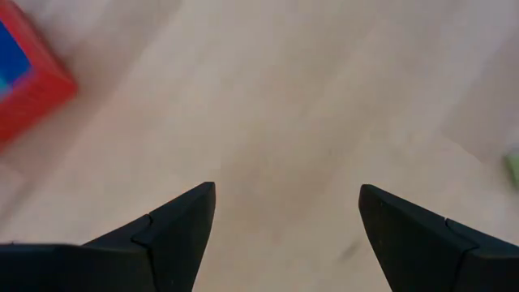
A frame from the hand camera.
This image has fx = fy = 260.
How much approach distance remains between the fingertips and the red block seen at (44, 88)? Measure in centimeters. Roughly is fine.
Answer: 9 centimeters.
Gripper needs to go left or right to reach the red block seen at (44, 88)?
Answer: Left.
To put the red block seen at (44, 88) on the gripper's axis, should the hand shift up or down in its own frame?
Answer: Up.
